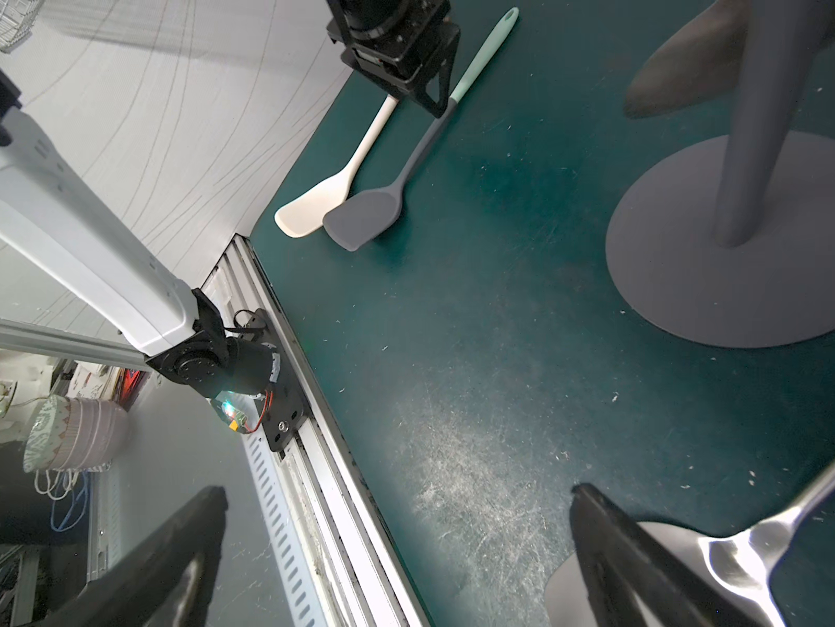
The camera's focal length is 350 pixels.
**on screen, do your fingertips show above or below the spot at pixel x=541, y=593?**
above

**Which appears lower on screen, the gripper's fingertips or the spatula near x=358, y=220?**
the gripper's fingertips

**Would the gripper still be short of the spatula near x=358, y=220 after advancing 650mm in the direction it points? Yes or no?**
no

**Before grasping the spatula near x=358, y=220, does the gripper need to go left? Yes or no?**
yes

